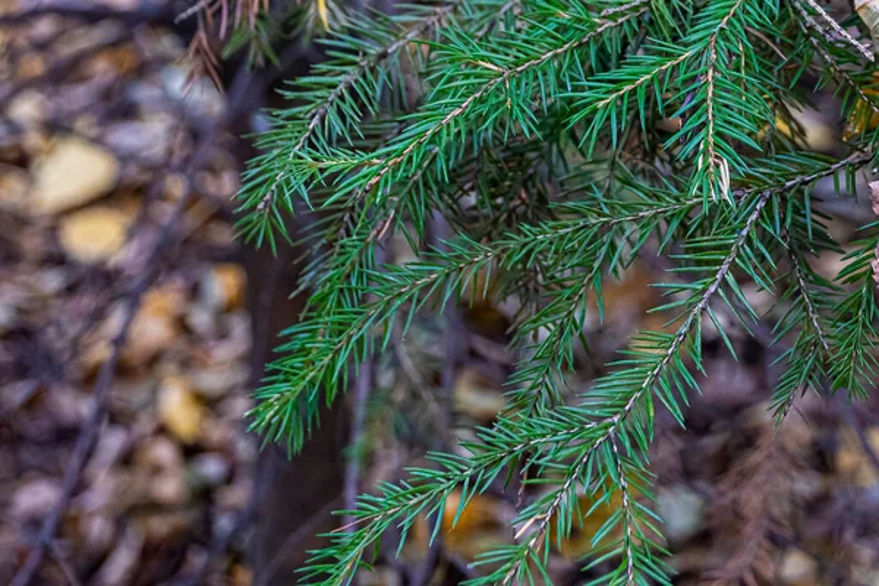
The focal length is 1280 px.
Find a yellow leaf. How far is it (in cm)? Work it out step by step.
Position in the image: (93, 233)
Edges: (60, 242), (128, 223)
Size in pixels = √((128 − 60)² + (242 − 223)²) = 71 px
Actual size ≈ 5.0 cm
Depth = focal length × actual size / size in pixels = 1280 × 5.0 / 71 = 90.1 cm
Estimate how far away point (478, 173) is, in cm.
46.6
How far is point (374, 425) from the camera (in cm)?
57.2
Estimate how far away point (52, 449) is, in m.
0.832
